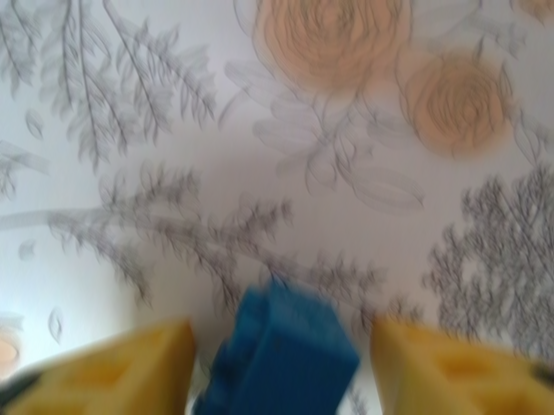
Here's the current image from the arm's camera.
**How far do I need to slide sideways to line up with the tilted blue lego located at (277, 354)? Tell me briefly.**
Something like 2 millimetres left.

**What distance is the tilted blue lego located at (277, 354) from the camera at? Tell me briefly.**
66 millimetres.

